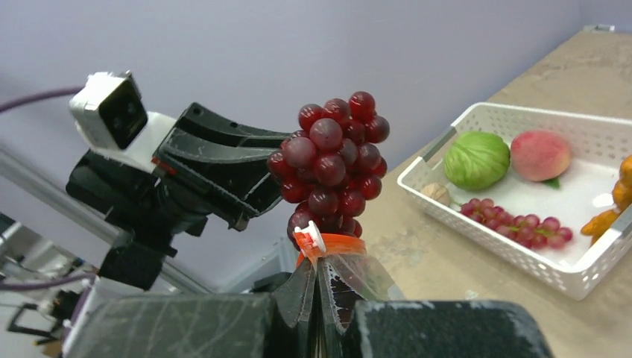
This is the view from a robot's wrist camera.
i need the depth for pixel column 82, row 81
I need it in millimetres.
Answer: approx. 535 millimetres
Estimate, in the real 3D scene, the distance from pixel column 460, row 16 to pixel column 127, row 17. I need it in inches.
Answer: approx. 23.5 inches
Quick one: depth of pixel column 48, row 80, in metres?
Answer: approx. 0.525 metres
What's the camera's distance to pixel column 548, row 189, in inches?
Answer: approx. 18.4 inches
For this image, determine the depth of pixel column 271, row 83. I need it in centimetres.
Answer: approx. 60.8 centimetres
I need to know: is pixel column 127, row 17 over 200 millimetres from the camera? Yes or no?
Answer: yes
